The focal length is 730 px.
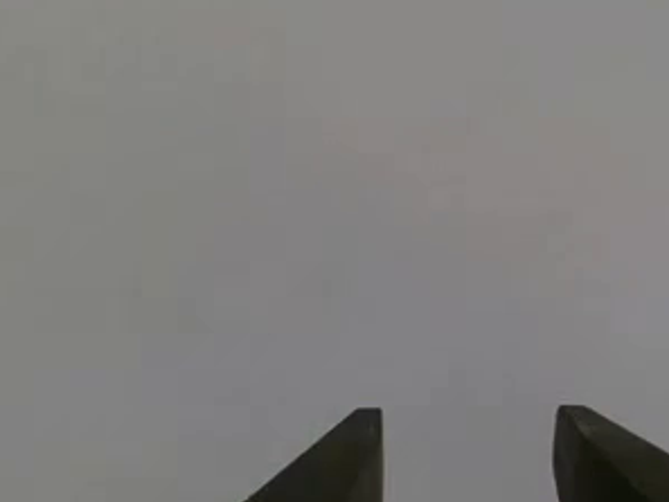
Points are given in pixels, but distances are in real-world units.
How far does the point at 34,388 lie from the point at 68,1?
7.8 cm

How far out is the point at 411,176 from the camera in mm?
161

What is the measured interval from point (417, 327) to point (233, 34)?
2.87 inches

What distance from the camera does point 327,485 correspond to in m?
0.077

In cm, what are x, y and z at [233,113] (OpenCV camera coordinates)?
(-2.1, -2.8, 15.7)

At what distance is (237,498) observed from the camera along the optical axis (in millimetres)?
157

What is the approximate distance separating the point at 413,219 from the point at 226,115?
0.045 m

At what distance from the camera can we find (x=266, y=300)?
0.517 feet

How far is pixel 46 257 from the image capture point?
0.154 metres

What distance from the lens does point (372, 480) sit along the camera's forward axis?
85 millimetres

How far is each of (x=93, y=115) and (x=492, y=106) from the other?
8.4 centimetres

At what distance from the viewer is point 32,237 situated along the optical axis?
154 millimetres

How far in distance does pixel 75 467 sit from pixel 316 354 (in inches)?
2.18

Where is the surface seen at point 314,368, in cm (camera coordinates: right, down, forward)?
(-0.4, 2.6, 15.8)

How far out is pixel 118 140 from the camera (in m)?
0.155

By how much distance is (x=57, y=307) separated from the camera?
15.4 cm

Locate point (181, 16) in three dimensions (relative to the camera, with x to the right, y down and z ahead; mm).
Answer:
(-31, -47, 156)

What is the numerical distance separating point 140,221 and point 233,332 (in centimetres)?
3.0
